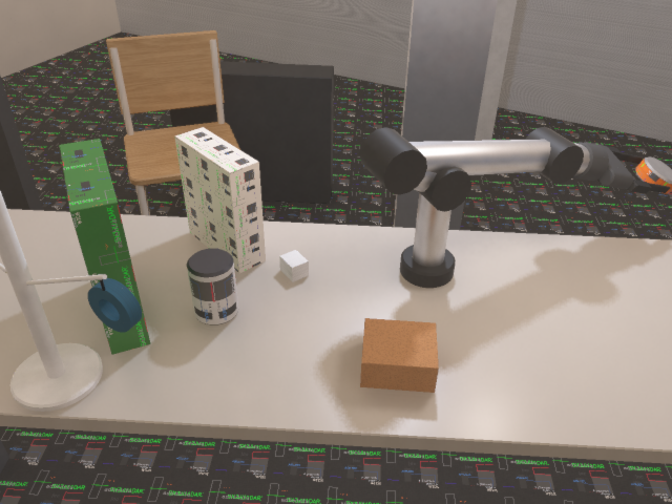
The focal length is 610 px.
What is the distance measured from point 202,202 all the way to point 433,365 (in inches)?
20.69

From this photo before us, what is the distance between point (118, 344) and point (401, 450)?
117.4 cm

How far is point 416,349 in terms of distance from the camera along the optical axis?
910 millimetres

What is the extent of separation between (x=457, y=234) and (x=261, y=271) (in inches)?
15.88

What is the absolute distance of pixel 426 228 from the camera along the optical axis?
1.05m

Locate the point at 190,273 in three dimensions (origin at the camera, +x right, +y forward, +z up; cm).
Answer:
(-22.8, 96.6, -3.4)

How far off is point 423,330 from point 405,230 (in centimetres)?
35.0

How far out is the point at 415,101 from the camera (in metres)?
2.08

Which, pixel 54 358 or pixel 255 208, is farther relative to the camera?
pixel 255 208

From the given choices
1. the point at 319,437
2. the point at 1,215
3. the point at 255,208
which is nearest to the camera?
the point at 1,215

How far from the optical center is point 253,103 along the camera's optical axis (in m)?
2.73

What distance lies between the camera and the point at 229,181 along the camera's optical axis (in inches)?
40.01

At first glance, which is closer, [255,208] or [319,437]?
[319,437]

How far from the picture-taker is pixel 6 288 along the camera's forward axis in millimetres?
1091

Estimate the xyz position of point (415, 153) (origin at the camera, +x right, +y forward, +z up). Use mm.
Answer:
(119, 917, 147)

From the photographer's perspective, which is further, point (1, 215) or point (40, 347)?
point (40, 347)

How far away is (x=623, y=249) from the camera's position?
3.967ft

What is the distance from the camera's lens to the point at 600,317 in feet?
3.44

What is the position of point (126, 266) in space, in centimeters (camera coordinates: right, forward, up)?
(-30.1, 88.5, -2.0)

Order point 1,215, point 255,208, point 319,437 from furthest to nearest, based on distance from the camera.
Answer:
1. point 255,208
2. point 319,437
3. point 1,215

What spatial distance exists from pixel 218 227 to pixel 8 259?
1.312 feet

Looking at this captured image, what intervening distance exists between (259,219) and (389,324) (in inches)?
12.44

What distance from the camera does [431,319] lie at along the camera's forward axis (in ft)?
3.41
